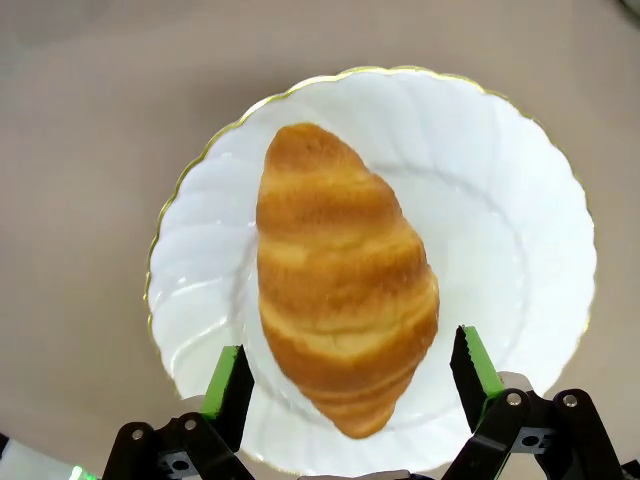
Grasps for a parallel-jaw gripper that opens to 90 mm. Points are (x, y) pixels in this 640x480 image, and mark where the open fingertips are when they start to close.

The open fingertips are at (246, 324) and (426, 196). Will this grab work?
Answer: Yes

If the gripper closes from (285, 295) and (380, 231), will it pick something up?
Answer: No

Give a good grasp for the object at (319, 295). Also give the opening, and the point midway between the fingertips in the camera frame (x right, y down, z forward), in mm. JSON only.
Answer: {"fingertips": [[253, 336], [456, 252]], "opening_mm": 90, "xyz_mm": [13, 21, 142]}

